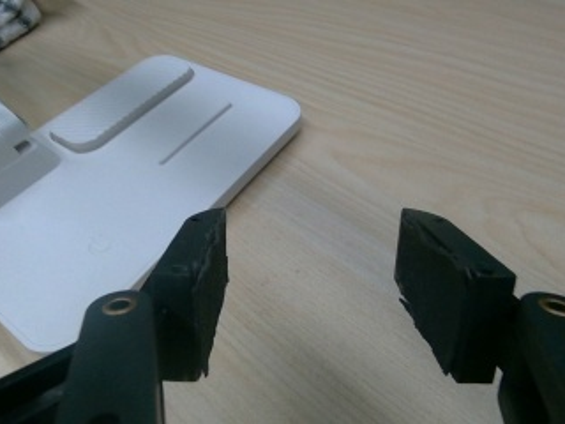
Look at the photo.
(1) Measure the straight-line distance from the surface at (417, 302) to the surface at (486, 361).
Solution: 1.8 cm
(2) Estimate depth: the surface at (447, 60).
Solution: 25.7 cm
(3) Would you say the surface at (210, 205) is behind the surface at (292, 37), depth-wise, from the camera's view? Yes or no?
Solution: no
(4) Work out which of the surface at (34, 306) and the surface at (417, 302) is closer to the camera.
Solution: the surface at (417, 302)
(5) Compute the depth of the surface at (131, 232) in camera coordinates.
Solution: 16.3 cm
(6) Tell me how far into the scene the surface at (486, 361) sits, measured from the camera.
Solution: 7.1 cm
